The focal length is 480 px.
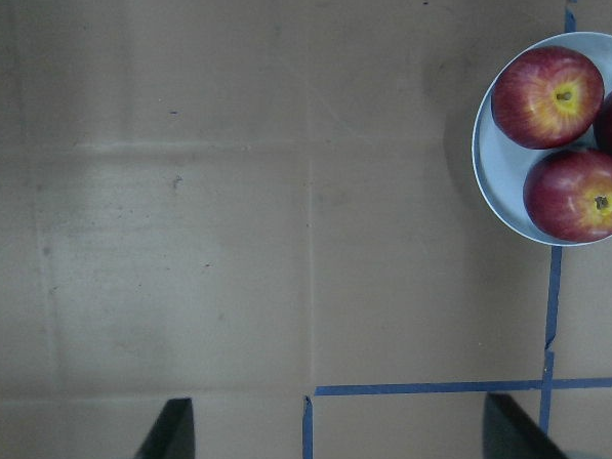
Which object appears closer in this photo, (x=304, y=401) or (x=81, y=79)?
(x=81, y=79)

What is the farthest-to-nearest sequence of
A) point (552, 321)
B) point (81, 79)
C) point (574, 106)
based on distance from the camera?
point (552, 321), point (81, 79), point (574, 106)

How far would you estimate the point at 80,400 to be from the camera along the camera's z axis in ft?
1.502

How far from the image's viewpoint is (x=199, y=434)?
468 millimetres

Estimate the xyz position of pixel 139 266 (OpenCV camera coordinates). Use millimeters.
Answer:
(-154, 35, 440)

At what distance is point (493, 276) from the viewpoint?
0.452m

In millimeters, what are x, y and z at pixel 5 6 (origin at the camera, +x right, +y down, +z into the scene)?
(-256, -190, 402)

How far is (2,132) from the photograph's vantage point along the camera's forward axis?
41.7cm

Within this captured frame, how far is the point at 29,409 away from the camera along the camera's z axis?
45.7 centimetres

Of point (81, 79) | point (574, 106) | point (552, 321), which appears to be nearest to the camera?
point (574, 106)

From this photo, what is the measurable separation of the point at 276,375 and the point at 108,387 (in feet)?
0.537

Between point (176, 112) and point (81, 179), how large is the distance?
0.106 meters

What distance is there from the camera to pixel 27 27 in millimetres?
405

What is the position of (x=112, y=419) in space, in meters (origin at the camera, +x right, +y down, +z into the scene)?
(-0.191, 0.187, 0.462)

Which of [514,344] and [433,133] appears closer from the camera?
[433,133]

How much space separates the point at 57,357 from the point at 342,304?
278 mm

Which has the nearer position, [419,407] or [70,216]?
[70,216]

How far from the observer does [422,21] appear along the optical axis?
0.415 metres

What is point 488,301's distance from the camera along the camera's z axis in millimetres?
455

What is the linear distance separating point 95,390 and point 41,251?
0.144 metres

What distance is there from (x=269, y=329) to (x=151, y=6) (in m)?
0.305

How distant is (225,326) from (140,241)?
0.112m

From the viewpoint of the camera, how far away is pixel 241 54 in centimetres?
41.4
